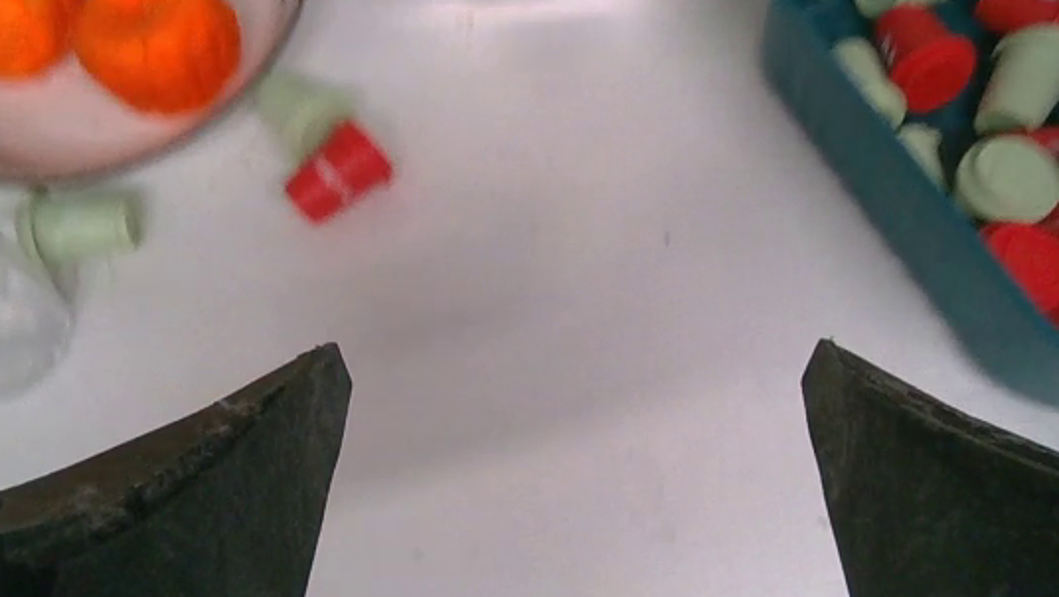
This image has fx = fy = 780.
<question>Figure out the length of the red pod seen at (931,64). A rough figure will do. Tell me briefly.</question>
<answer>The longest side of the red pod seen at (931,64) is approximately 5 cm.</answer>
